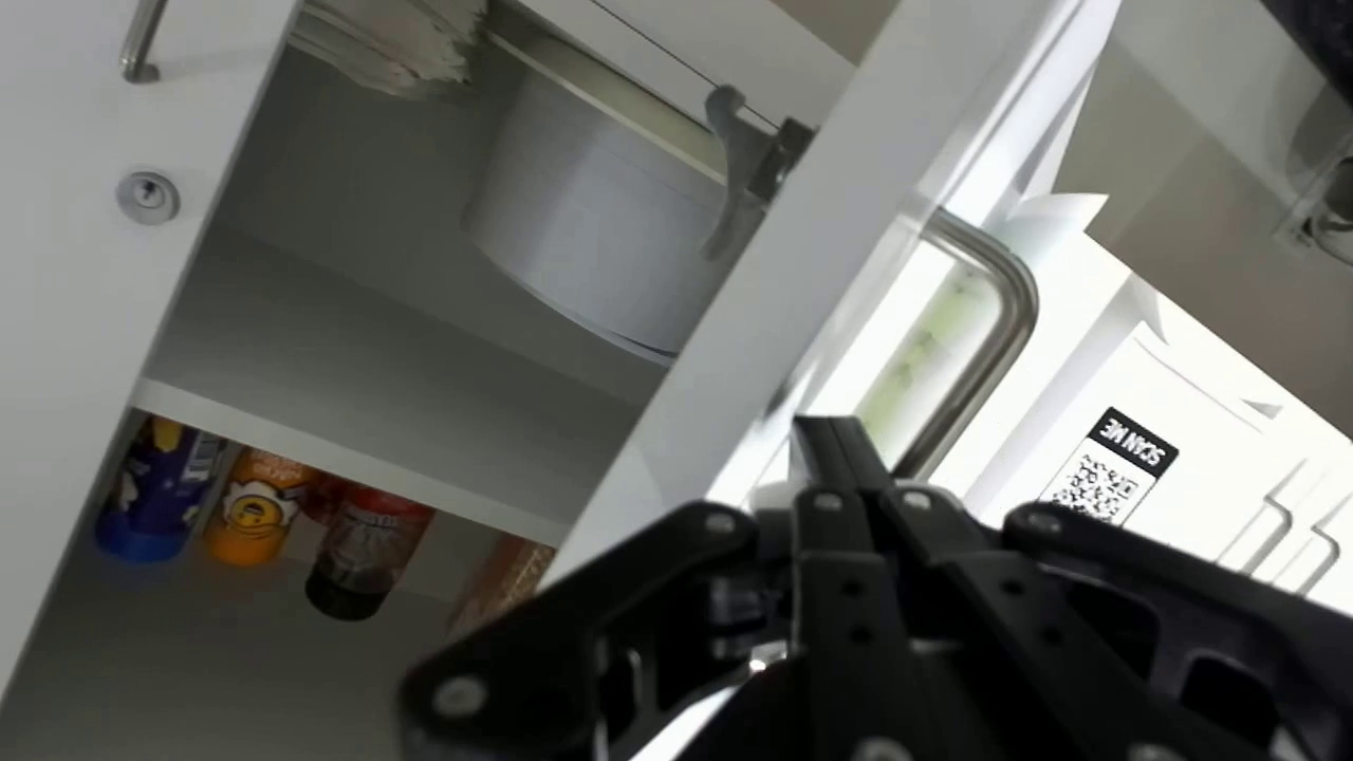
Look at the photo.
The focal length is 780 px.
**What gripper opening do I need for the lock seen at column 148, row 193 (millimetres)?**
27

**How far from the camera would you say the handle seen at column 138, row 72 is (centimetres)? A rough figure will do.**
31

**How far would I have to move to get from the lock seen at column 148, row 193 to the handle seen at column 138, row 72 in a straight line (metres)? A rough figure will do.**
0.05

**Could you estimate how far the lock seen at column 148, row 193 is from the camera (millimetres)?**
333

